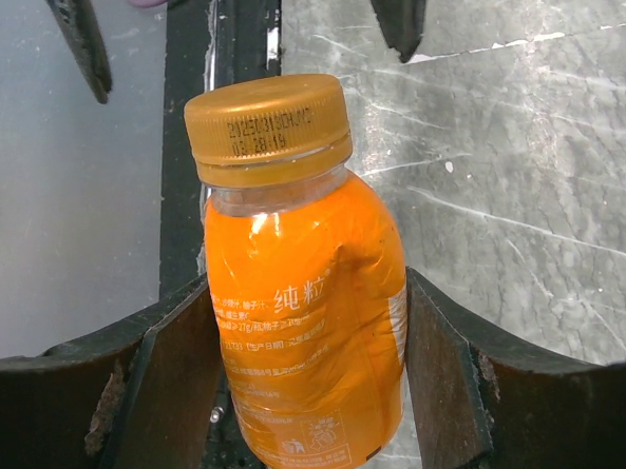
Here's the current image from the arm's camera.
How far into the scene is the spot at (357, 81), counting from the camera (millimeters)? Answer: Approx. 324 mm
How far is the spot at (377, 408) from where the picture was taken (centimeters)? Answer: Approx. 12.5 cm
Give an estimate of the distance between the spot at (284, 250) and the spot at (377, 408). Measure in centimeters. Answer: Approx. 6.3 cm
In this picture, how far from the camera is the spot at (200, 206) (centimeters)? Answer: Approx. 36.2 cm
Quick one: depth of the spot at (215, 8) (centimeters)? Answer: Approx. 37.7 cm
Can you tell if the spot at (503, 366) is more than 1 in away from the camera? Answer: Yes
